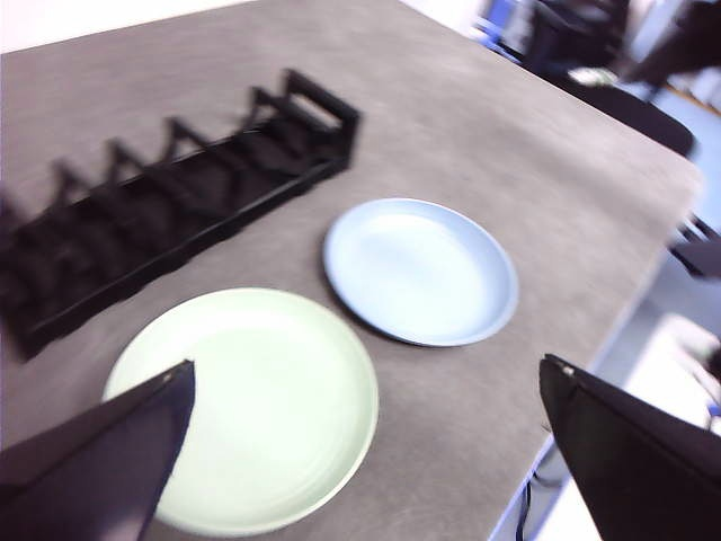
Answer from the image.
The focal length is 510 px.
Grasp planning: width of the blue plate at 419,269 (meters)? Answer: I'd say 0.210 meters.
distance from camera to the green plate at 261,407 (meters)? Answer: The green plate at 261,407 sits about 0.409 meters away.
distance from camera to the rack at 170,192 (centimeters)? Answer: I'd say 44.8 centimeters.
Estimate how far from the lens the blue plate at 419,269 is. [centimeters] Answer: Looks like 55.0 centimeters.
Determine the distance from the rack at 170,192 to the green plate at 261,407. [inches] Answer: It comes to 8.0 inches.
